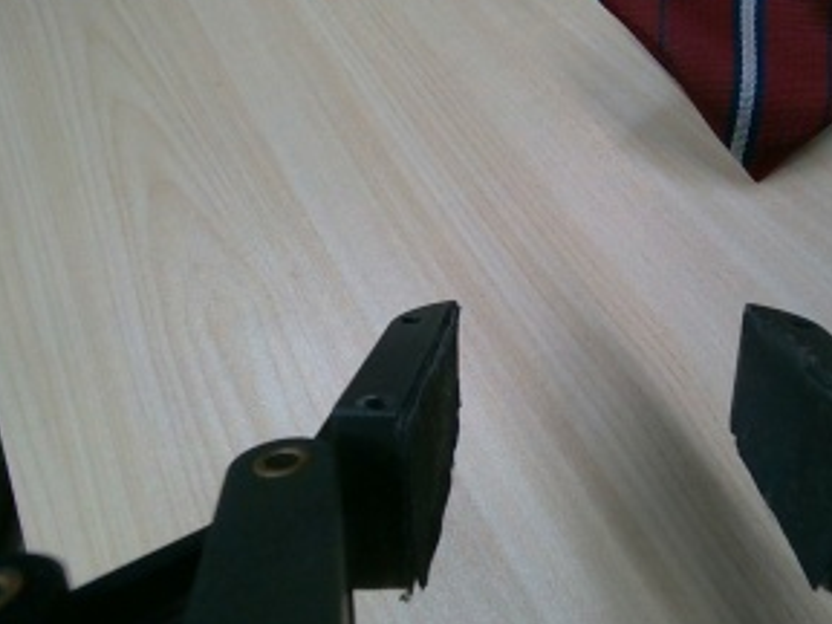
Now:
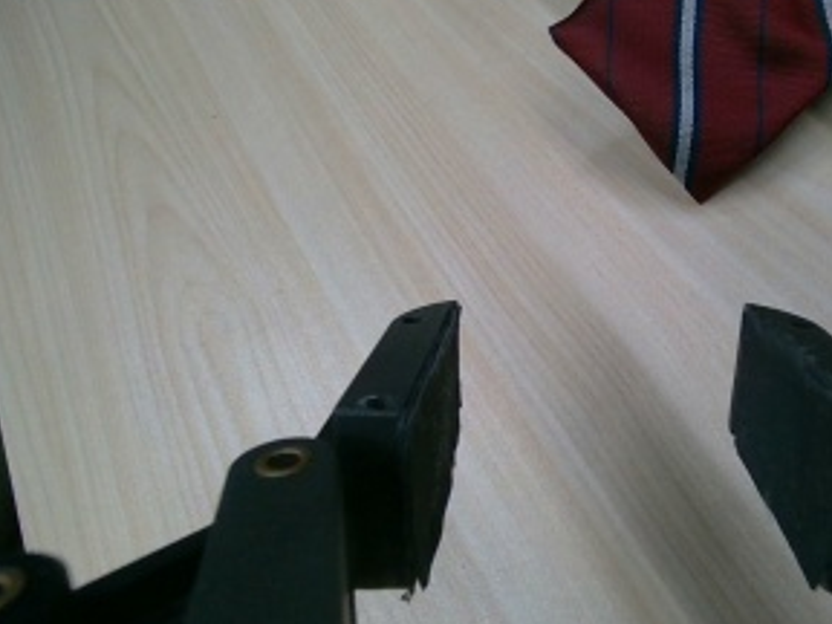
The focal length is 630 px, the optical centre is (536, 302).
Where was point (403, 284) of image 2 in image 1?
[428, 268]
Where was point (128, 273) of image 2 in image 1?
[129, 254]
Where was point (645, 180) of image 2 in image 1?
[695, 155]
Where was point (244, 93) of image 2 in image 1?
[250, 58]
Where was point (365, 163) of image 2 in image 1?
[384, 135]
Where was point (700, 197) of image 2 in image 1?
[758, 175]
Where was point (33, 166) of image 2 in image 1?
[23, 137]
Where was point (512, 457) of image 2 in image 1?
[554, 460]
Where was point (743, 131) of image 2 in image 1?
[810, 101]
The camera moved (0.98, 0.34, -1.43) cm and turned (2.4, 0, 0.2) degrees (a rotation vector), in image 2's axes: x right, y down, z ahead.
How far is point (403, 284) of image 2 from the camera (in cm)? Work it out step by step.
Match in image 1: (428, 268)
Lens distortion: small
Corrected for the turn = (428, 268) rotated by (-2.4, 0, -0.2) degrees = (428, 295)
Disparity in x = 428 − 403 = 25 px
Pixels from centre = 428 − 536 = -108 px
Depth = (focal length × move right − pixels from centre × move ahead) / disparity = (630 × 0.98 − (-108) × (-1.43)) / 25 = (617.4 − 154.44) / 25 = 462.96 / 25 = 18.5 cm
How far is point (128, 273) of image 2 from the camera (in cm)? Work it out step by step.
Match in image 1: (129, 254)
Lens distortion: small
Corrected for the turn = (129, 254) rotated by (-2.4, 0, -0.2) degrees = (130, 282)
Disparity in y = 282 − 273 = 9 px, too small to triangulate
Depth ≈ 20.3 cm
